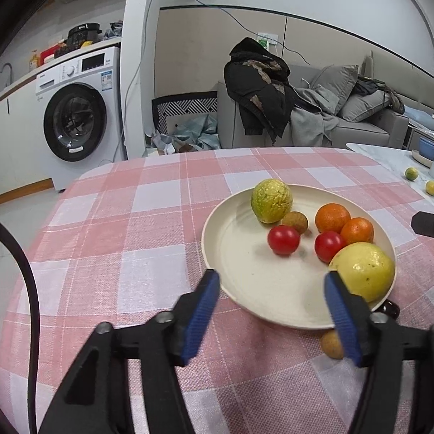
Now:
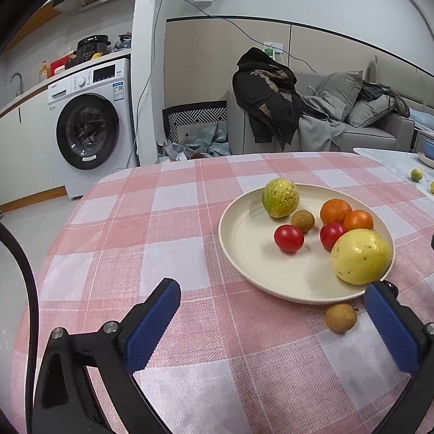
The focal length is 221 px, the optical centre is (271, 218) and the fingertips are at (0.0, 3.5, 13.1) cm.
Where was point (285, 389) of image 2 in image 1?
[277, 420]
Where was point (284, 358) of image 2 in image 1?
[276, 388]
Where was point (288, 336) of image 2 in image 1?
[280, 362]
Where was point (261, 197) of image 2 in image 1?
[250, 199]
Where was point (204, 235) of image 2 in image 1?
[186, 243]
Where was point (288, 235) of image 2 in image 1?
[279, 244]
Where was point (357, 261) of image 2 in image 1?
[359, 282]
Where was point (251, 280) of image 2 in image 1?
[237, 300]
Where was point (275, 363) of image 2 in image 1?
[266, 393]
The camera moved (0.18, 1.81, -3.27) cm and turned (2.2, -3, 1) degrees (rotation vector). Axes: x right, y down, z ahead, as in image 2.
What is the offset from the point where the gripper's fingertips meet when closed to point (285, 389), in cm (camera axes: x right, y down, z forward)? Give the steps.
Same point in image 1: (277, 420)
Lens distortion: too large to triangulate
Depth by eye ≈ 14.2 cm
Right of the camera ≈ 1.1 cm
Down from the camera ≈ 14.3 cm
Offset = (right, down, depth) - fingertips = (1.1, 14.3, 14.2) - (0.0, 3.5, 13.1) = (1.1, 10.8, 1.1) cm
Between the fingers? no
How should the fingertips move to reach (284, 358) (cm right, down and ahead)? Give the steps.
Same point in image 1: (276, 388)
Lens distortion: too large to triangulate
Depth by eye ≈ 16.6 cm
Right of the camera ≈ 1.1 cm
Down from the camera ≈ 12.5 cm
Offset = (right, down, depth) - fingertips = (1.1, 12.5, 16.6) - (0.0, 3.5, 13.1) = (1.1, 9.0, 3.5) cm
Between the fingers? no
